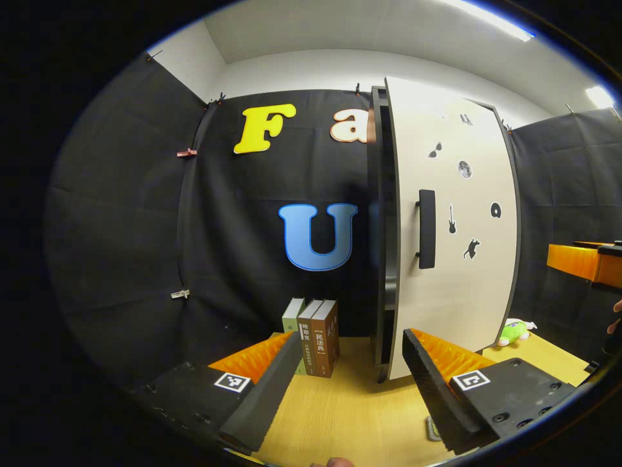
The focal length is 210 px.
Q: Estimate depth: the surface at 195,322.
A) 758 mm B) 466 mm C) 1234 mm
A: A) 758 mm
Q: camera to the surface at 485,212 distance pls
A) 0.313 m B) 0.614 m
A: A) 0.313 m
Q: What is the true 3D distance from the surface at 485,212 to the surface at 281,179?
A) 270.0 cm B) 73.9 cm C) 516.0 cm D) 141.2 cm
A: B) 73.9 cm
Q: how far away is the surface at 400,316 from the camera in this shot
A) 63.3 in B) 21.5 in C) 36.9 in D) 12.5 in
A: D) 12.5 in
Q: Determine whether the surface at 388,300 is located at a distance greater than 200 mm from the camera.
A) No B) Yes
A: B) Yes
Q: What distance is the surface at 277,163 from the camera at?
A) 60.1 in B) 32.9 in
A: B) 32.9 in
